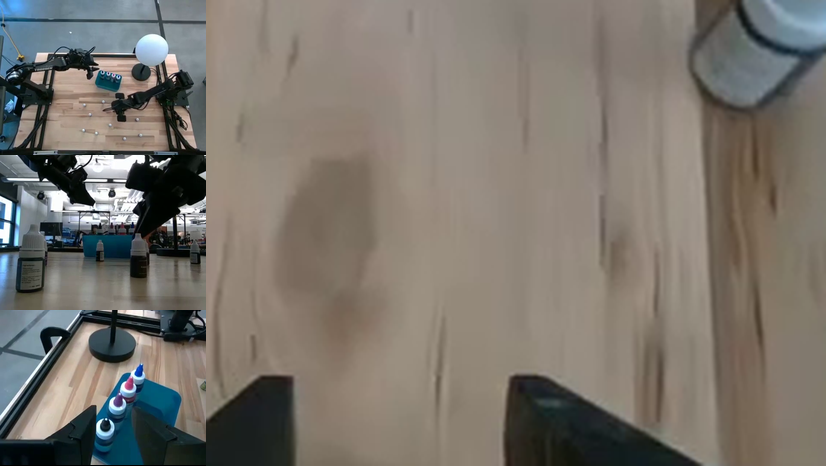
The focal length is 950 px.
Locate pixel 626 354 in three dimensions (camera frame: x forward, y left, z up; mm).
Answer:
(166, -18, -20)

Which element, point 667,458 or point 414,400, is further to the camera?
point 414,400

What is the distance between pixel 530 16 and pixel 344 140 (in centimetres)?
4.2

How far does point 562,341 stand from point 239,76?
2.91 inches

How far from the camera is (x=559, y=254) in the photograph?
0.168 m

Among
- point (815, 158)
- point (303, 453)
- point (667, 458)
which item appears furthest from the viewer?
point (815, 158)

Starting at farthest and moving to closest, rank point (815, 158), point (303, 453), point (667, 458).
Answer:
point (815, 158)
point (303, 453)
point (667, 458)

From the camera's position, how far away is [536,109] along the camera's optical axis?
17.5 centimetres

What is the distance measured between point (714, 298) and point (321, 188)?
0.230 ft

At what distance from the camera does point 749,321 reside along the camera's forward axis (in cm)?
17.1

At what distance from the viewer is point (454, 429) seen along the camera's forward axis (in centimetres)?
15.7

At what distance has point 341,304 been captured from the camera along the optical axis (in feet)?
0.523

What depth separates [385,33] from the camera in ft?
0.570

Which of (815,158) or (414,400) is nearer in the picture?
(414,400)

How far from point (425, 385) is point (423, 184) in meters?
0.035

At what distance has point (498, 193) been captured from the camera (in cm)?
16.9

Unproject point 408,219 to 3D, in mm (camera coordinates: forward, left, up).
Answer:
(165, 19, 2)

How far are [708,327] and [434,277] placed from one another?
4.7 cm

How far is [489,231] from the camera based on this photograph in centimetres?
16.7

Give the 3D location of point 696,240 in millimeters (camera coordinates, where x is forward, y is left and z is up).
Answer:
(173, -30, -1)

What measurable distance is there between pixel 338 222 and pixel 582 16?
0.060 metres

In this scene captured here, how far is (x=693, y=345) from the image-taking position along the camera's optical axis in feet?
0.552
